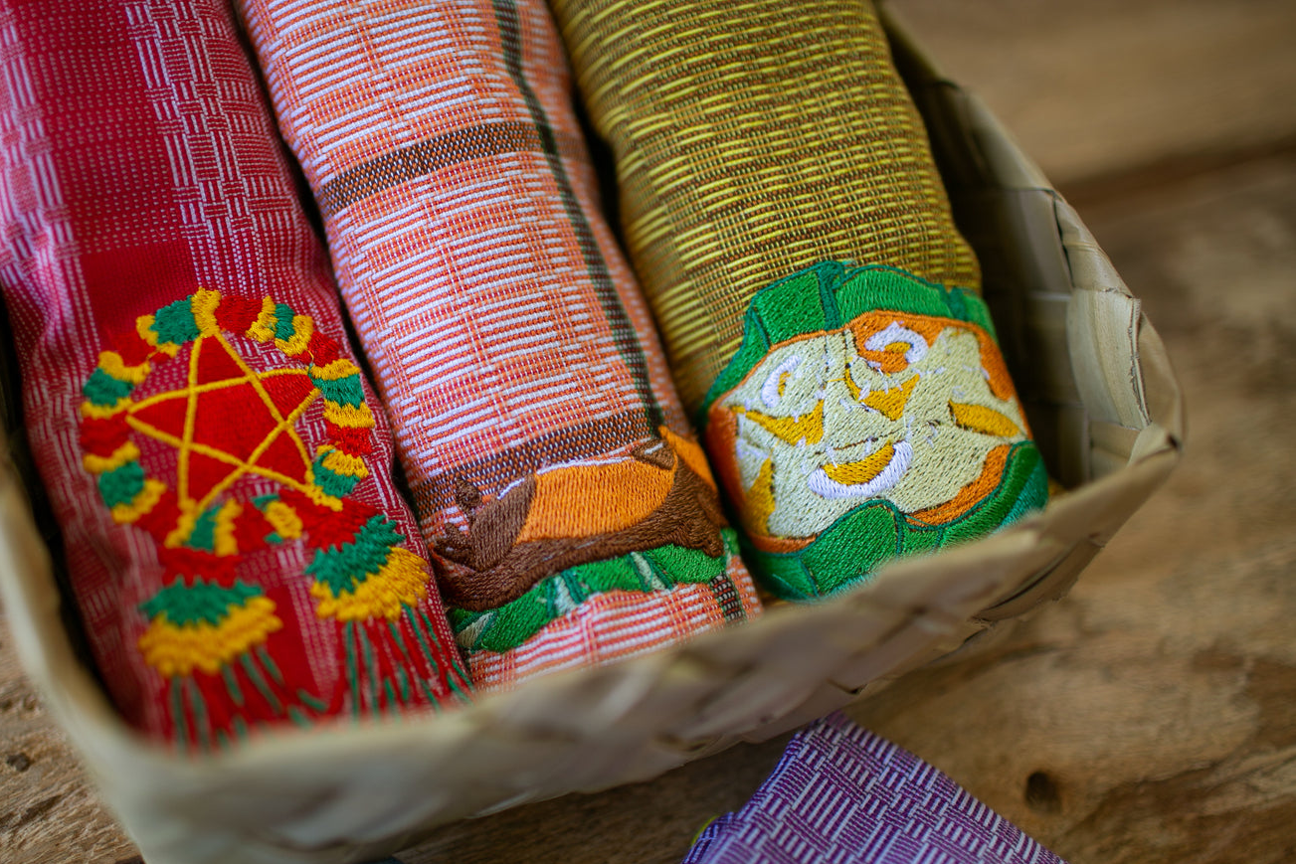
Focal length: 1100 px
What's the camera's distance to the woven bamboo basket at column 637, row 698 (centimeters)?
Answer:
21.7
